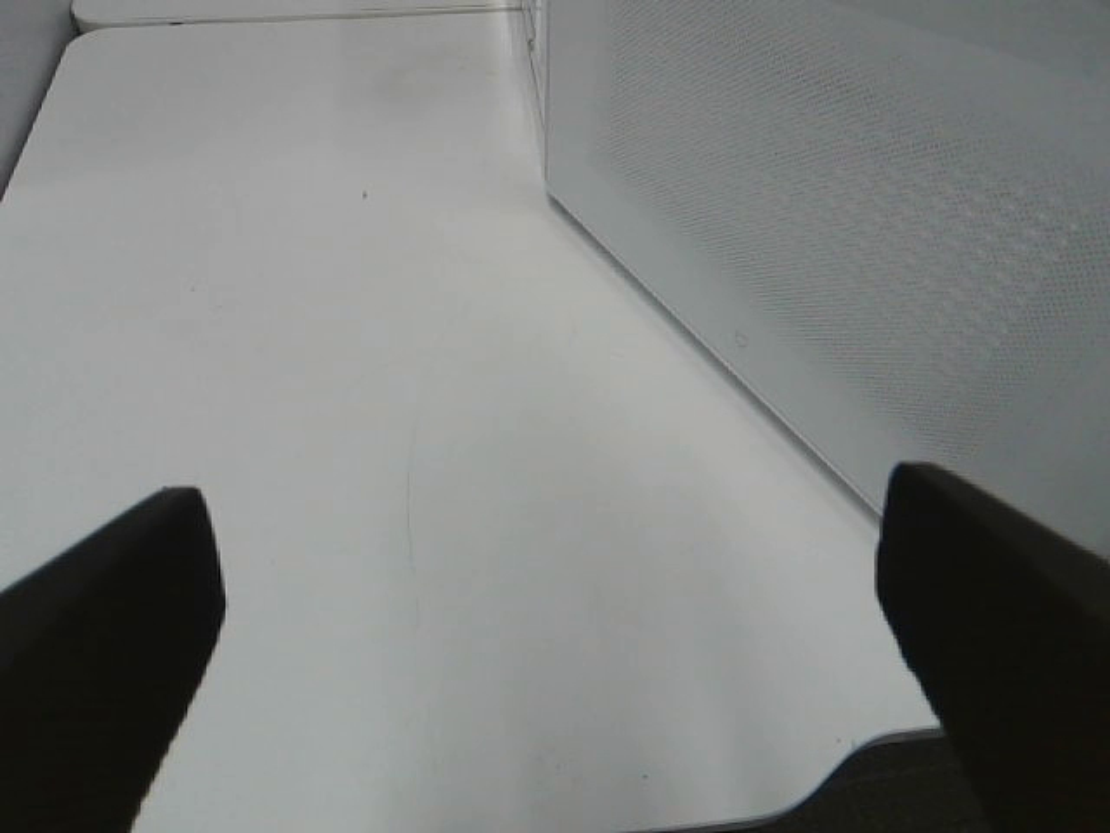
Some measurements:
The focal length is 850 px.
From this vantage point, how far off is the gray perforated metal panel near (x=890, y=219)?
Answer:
32 centimetres
